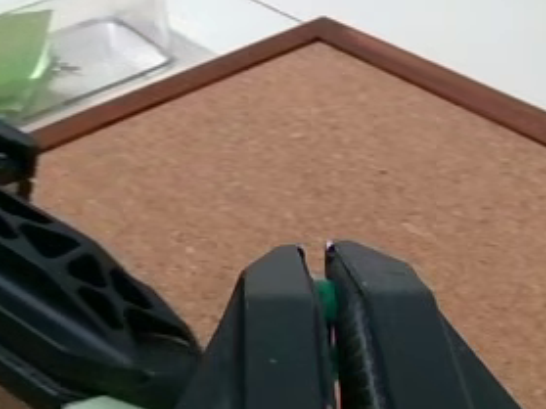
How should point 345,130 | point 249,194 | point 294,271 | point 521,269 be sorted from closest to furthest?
point 294,271, point 521,269, point 249,194, point 345,130

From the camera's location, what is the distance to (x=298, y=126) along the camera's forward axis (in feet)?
1.04

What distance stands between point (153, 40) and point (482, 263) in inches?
9.14

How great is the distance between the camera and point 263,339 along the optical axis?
7.1cm

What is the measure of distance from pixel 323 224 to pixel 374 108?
0.262 ft

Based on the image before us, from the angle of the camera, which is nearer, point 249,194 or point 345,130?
point 249,194

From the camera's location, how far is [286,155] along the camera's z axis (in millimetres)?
299

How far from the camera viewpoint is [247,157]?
300 mm

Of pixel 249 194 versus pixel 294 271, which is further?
pixel 249 194

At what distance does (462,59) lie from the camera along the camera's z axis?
38.0cm

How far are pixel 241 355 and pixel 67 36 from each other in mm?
332

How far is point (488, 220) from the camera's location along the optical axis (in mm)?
254

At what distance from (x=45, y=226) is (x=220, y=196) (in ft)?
0.45

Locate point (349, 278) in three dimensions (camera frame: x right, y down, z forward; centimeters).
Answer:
(0.8, 0.8, 8.7)

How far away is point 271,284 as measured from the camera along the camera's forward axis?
8.1 centimetres

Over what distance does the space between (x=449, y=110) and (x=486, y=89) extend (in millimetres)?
21

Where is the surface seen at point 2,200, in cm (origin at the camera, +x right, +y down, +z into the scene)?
(-5.4, -0.1, 15.1)

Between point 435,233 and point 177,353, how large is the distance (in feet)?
0.43

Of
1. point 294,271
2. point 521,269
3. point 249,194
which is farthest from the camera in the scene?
point 249,194

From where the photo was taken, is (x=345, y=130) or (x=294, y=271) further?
(x=345, y=130)

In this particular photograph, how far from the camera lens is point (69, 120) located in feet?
1.11

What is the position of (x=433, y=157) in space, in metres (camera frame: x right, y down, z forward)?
(0.059, -0.017, 0.288)

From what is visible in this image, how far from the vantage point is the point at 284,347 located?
0.07 metres
